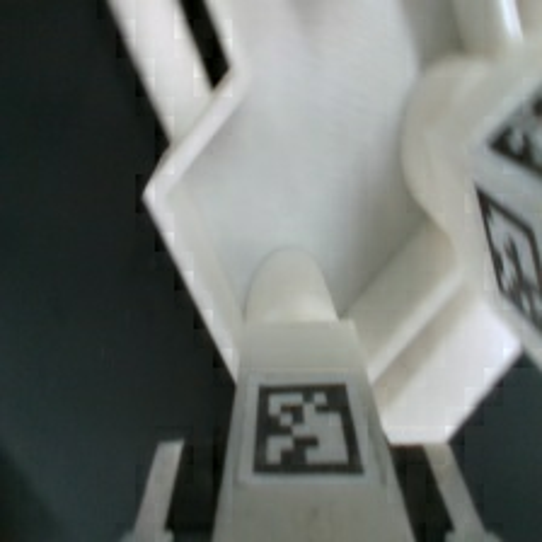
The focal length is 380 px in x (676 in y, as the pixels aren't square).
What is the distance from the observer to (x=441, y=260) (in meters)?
0.135

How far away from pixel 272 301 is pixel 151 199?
43 millimetres

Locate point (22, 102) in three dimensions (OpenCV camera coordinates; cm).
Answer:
(-8.2, -3.0, 12.5)

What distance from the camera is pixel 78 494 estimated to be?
0.512 ft

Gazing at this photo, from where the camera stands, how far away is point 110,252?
138 millimetres

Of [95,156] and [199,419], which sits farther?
[199,419]

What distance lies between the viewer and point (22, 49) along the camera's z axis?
0.401ft

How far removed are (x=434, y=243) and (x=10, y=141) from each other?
14.9cm

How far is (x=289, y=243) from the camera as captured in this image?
14.6 cm

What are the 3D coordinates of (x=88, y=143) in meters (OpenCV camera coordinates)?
(-0.063, -0.023, 0.130)

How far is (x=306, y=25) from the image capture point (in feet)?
0.430

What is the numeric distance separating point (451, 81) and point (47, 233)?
0.140 metres

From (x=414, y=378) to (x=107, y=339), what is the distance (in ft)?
0.368

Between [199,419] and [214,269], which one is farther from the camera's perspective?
[199,419]

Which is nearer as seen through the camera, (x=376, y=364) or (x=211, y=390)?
(x=376, y=364)

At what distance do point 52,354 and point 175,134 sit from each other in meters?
0.072

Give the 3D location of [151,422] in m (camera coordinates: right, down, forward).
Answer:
(-0.049, 0.035, 0.153)

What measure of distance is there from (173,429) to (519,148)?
129mm

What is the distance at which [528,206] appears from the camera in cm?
8.4

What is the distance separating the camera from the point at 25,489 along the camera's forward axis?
0.153m

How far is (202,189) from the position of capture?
13.8 cm
